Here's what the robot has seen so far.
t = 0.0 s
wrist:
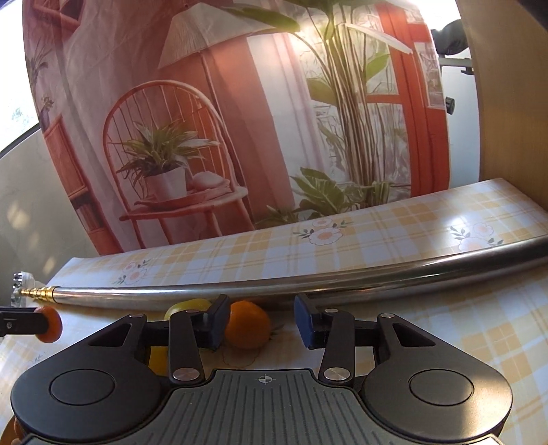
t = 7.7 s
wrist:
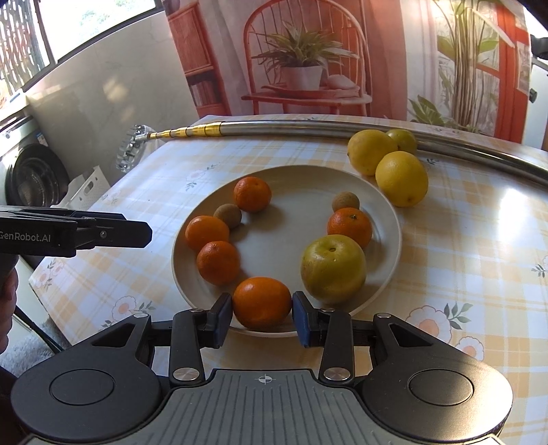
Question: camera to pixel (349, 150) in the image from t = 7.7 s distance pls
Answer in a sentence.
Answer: I'd say 0.271 m.

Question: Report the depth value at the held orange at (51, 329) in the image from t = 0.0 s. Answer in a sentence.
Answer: The held orange at (51, 329) in the image from t = 0.0 s sits about 0.156 m away.

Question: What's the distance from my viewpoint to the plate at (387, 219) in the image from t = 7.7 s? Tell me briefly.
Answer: About 0.200 m from the camera.

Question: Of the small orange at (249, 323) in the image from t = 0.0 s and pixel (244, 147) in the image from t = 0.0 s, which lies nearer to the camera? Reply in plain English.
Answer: The small orange at (249, 323) in the image from t = 0.0 s, it seems.

